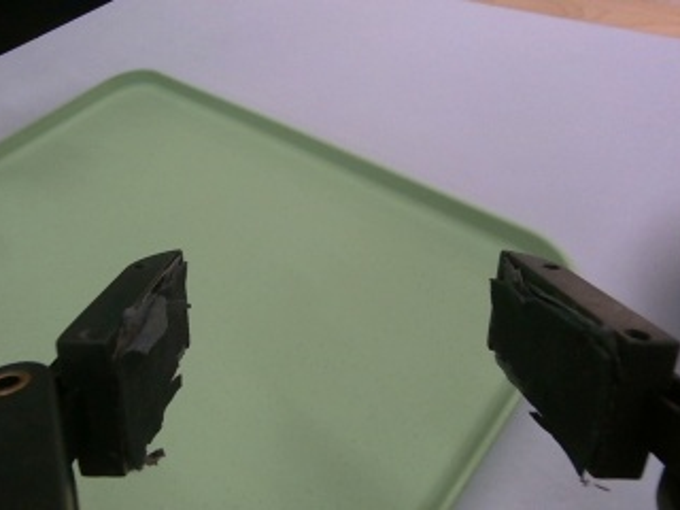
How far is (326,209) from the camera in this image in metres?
0.264

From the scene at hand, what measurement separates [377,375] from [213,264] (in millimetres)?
107

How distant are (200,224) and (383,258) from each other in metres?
0.110

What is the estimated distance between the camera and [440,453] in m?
0.177

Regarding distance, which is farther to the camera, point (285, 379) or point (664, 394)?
point (285, 379)

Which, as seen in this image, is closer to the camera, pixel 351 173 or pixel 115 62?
pixel 351 173

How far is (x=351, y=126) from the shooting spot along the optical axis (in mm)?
315

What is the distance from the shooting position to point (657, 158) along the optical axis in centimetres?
26.9

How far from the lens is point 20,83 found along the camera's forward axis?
410 millimetres

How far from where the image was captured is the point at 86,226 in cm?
27.5

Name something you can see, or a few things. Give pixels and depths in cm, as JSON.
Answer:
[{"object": "tray", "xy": [171, 181], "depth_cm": 29.5}]

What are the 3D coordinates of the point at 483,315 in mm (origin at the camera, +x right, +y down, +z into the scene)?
(64, 27, 213)

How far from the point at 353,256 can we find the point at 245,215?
72mm

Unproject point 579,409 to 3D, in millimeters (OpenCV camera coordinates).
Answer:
(38, 24, 76)

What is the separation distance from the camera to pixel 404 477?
0.173 meters

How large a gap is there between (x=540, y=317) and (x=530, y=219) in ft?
0.586

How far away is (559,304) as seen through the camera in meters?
0.081

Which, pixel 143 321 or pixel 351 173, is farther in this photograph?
pixel 351 173
